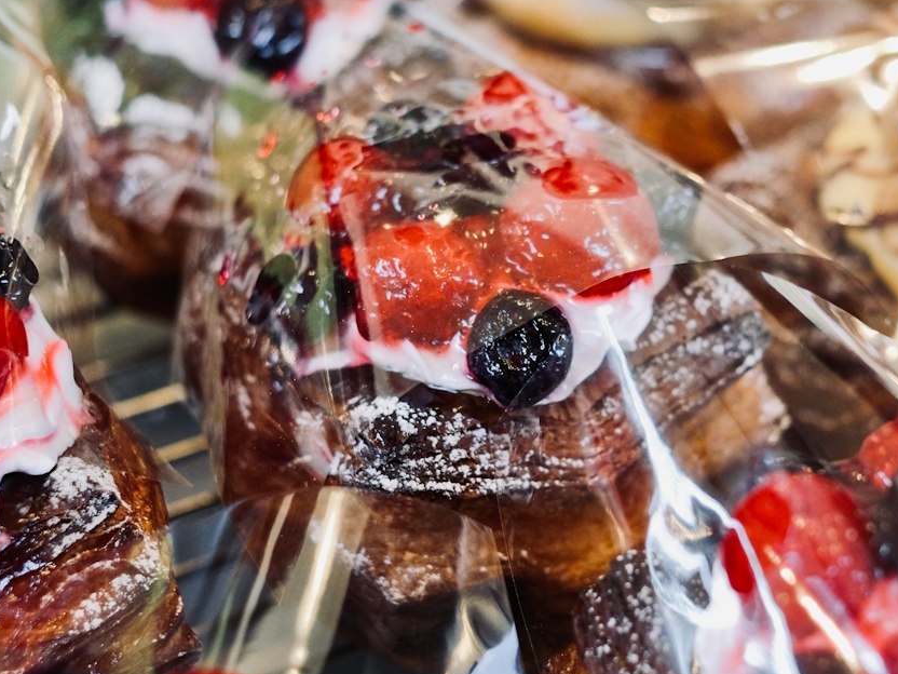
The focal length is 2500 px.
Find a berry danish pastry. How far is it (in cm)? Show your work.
Pixel: (467, 324)
Opposite edges: (242, 214), (729, 460)
Size in the image = √((729 - 242)² + (460 - 214)²) = 546 px
True size ≈ 8.3 cm
Distance = focal length × true size / size in the image = 2500 × 8.3 / 546 = 38.0 cm
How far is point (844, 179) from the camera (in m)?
0.441
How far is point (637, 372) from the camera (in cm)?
37.8
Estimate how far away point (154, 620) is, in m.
0.366
